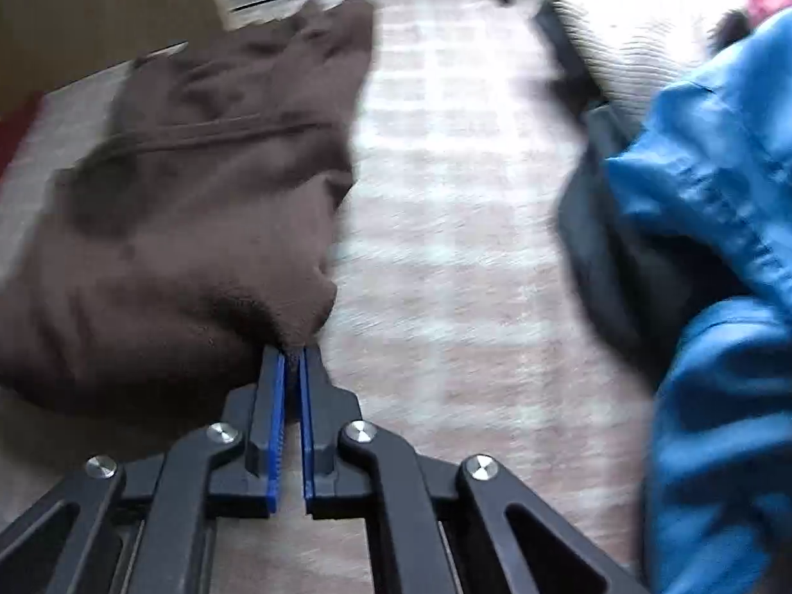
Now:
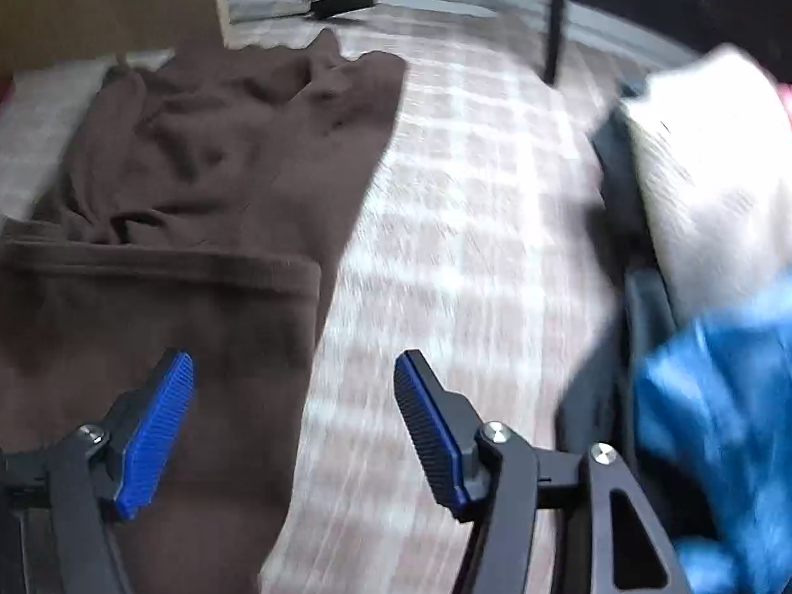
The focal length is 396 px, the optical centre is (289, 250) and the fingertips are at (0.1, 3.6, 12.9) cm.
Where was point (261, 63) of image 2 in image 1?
[259, 33]
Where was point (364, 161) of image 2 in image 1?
[355, 74]
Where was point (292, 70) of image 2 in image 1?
[287, 26]
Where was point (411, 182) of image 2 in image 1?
[394, 88]
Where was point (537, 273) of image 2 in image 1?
[512, 130]
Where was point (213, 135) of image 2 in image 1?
[231, 84]
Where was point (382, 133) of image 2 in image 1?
[366, 55]
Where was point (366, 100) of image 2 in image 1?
[348, 32]
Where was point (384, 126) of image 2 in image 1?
[366, 50]
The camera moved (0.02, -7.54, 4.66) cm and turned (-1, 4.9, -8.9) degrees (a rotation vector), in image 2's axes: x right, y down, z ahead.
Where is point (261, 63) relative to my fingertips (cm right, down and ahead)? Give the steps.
Match in image 1: (259, 33)
Lens distortion: too large to triangulate
Depth by eye ≈ 30.4 cm
Right of the camera ≈ -2.4 cm
Down from the camera ≈ -15.6 cm
From the fingertips = (right, down, depth) − fingertips = (-2.4, -15.6, 30.4) − (0.1, 3.6, 12.9) = (-2.5, -19.2, 17.5) cm
Would the fingertips close on that exact spot? no
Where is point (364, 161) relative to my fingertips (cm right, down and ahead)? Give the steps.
Match in image 1: (355, 74)
Lens distortion: too large to triangulate
Depth by eye ≈ 23.5 cm
Right of the camera = (x − centre x) × depth ÷ focal length = (364 − 289) × 23.5 ÷ 396 = 4.5 cm
Down from the camera = (y − centre y) × depth ÷ focal length = (161 − 250) × 23.5 ÷ 396 = -5.3 cm
From the fingertips = (right, down, depth) − fingertips = (4.5, -5.3, 23.5) − (0.1, 3.6, 12.9) = (4.4, -8.9, 10.6) cm
Would the fingertips close on that exact spot? no
